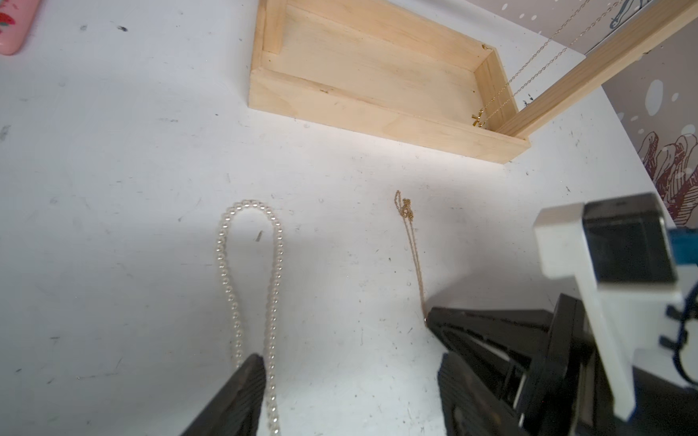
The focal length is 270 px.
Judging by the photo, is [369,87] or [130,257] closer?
[130,257]

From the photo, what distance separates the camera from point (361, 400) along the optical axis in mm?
181

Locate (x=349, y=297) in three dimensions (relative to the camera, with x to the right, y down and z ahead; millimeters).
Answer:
(0, 56, 203)

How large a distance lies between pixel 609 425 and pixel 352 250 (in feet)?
0.530

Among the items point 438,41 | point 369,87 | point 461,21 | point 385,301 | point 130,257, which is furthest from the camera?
point 461,21

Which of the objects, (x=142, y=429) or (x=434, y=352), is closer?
(x=142, y=429)

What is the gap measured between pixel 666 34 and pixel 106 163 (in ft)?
1.343

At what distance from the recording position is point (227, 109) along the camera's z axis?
221 mm

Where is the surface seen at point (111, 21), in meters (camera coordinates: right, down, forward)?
(-0.188, -0.146, 0.211)

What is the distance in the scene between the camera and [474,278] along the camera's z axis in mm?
254

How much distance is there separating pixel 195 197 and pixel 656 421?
0.279 m

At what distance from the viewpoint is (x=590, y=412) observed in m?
0.125

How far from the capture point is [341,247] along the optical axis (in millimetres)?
215

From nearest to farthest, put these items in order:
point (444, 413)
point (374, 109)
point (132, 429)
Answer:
1. point (444, 413)
2. point (132, 429)
3. point (374, 109)

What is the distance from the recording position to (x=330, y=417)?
172 mm

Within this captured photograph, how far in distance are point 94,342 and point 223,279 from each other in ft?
0.221

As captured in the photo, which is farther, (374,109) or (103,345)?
(374,109)

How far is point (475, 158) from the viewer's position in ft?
1.046

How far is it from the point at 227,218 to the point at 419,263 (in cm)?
16.0

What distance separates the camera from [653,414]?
12.8 centimetres

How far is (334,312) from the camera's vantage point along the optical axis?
7.69 inches

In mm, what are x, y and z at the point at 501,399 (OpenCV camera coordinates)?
(98, 110, 173)

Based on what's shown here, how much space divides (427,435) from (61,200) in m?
0.275
